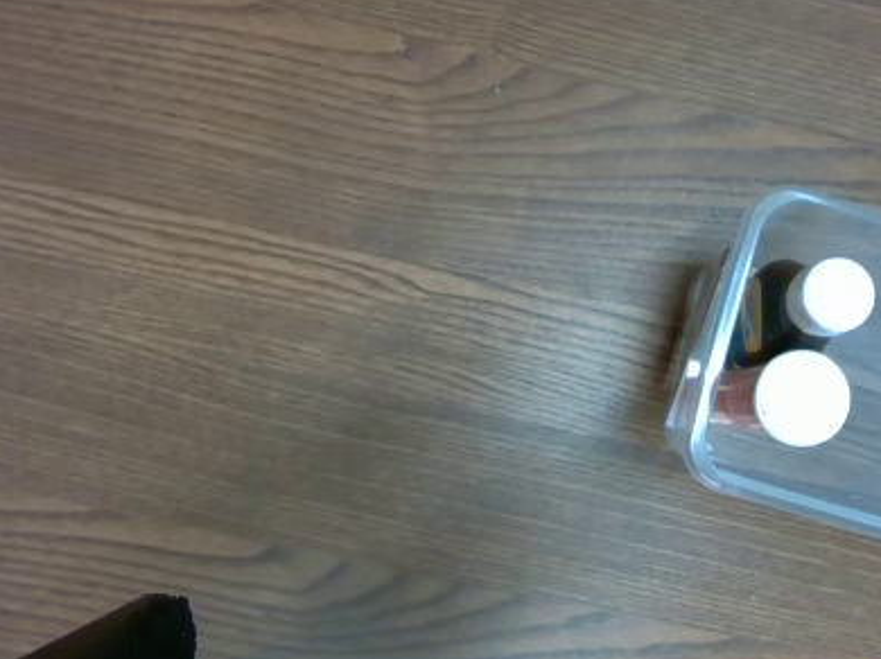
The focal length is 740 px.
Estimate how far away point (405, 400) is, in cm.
39.4
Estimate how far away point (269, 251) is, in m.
0.392
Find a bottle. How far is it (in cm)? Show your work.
Location: (780, 398)
Opposite edges: (781, 353), (781, 443)
Span in the image = 443 - 353 = 90 px
Real span ≈ 3.3 cm
Depth = focal length × real span / span in the image = 740 × 3.3 / 90 = 27.1 cm
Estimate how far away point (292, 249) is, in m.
0.393
